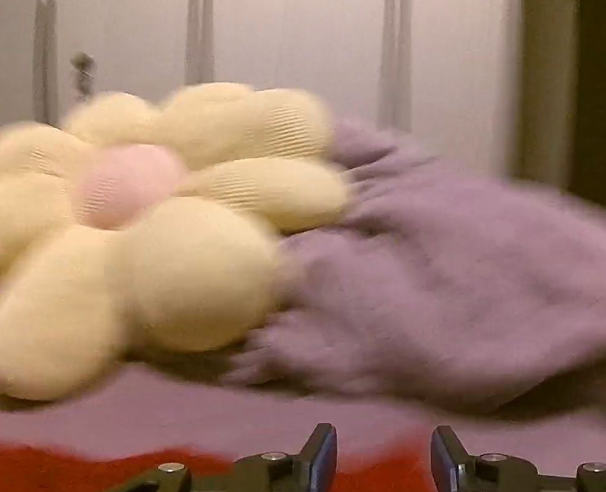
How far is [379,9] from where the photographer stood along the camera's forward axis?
5.759 feet

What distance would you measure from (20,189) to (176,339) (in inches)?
11.25

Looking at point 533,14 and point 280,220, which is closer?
point 280,220

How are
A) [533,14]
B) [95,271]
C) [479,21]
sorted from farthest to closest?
1. [533,14]
2. [479,21]
3. [95,271]

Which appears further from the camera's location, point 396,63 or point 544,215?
point 396,63

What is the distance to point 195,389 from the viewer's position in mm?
380

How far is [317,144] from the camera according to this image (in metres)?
0.596

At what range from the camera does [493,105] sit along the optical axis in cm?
184.1

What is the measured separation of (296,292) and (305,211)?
0.100m

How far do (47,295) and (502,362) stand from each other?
1.331 ft

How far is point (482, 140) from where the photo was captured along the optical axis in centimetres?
189.4

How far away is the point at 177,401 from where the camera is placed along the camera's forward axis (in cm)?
36.6

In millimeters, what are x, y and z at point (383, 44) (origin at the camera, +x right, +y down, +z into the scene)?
(300, -855, 1805)

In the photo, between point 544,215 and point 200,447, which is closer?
point 200,447

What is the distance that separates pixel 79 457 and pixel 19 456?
59mm

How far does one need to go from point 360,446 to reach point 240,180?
0.303 meters

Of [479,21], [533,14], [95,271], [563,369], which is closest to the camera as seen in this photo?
[563,369]

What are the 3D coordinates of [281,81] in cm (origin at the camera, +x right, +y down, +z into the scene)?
(-10.9, -70.0, 189.4)

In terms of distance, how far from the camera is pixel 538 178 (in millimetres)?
3508

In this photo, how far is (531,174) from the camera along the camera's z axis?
3.504m

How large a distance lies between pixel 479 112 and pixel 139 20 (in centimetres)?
155.7

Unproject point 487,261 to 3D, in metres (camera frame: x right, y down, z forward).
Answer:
(0.143, 0.010, 0.343)

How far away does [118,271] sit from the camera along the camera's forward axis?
0.443 m
